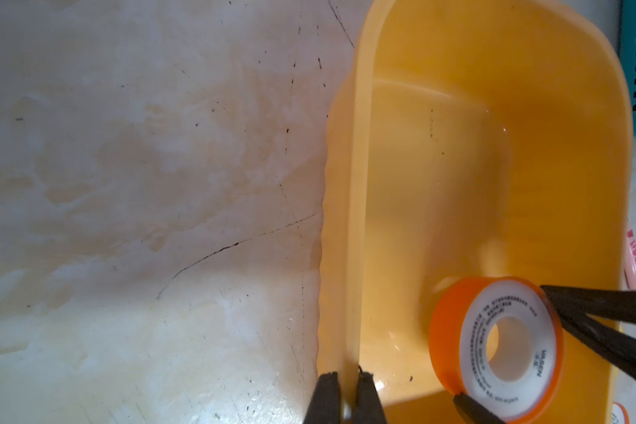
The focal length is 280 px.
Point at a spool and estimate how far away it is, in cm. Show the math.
Pixel: (503, 315)
Edge pixels: (470, 395), (531, 283)
Span in pixels = sqrt((531 - 470)^2 + (395 - 283)^2) = 128 px
Actual span: about 6.8 cm
Distance = focal length * actual span / span in pixels = 280 * 6.8 / 128 = 14.9 cm
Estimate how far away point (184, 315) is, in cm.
12.2
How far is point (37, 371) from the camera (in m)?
0.10
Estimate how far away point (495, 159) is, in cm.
19.7
